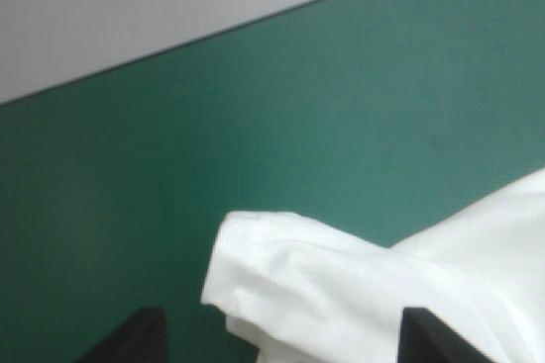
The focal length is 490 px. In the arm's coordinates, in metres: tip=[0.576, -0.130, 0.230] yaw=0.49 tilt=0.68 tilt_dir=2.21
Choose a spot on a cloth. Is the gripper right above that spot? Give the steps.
Cloth: pixel (506, 271)
Where the gripper would land: (317, 352)
Offset right in the picture ≈ 0.097 m
Offset up in the picture ≈ 0.037 m
Picture right, in the arm's axes = (cos(yaw), sin(yaw)) = (cos(0.49), sin(0.49)) = (0.882, 0.471)
Picture up, in the arm's axes = (-sin(yaw), cos(yaw)) = (-0.471, 0.882)
Move = offset right × picture right + offset up × picture up = 0.097 × (0.882, 0.471) + 0.037 × (-0.471, 0.882) = (0.068, 0.078) m
New position = tip + move = (0.576, -0.130) + (0.068, 0.078) = (0.644, -0.052) m
Length of the move = √(0.068² + 0.078²) = 0.103 m
Lined up (within 0.02 m)? 0.103 ≥ 0.02, so no
